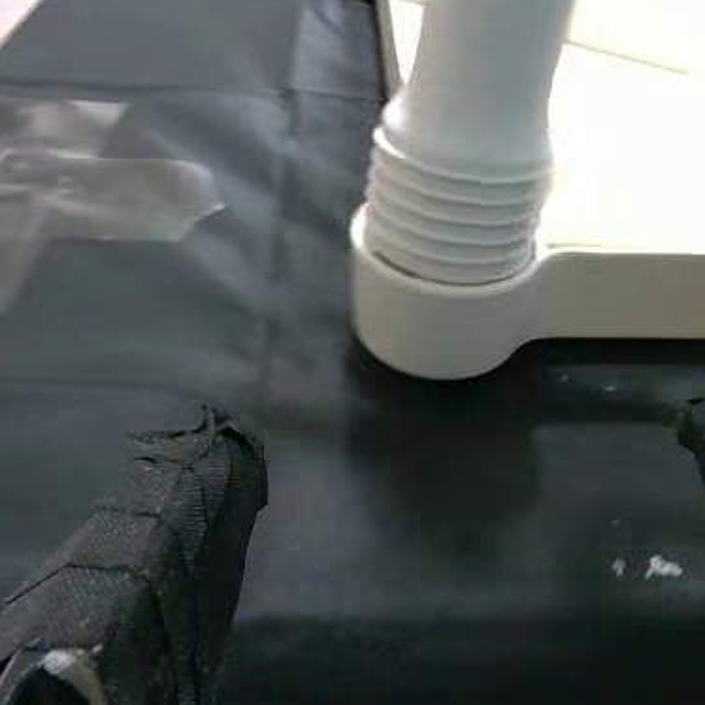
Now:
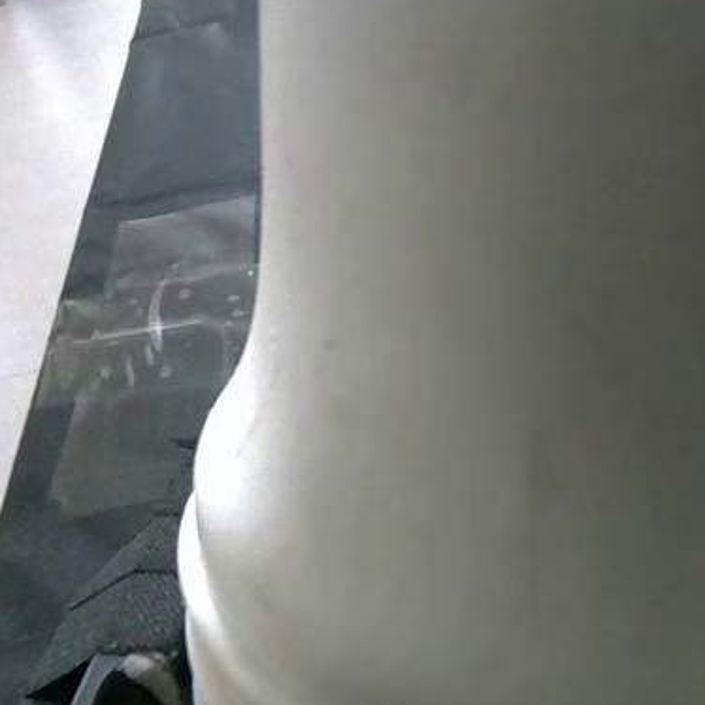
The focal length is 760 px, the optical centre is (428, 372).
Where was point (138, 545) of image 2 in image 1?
on the gripper
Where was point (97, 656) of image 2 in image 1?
on the gripper
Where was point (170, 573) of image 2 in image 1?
on the gripper
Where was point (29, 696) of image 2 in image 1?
on the gripper
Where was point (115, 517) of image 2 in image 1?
out of view
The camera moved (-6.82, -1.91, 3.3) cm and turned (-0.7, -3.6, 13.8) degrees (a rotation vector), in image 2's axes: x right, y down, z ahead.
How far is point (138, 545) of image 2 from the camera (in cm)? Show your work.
Same point in image 1: it moves with the camera, so can't triangulate
Depth by eye: about 7.7 cm
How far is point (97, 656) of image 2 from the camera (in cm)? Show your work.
Same point in image 1: it moves with the camera, so can't triangulate
Depth by eye: about 6.5 cm
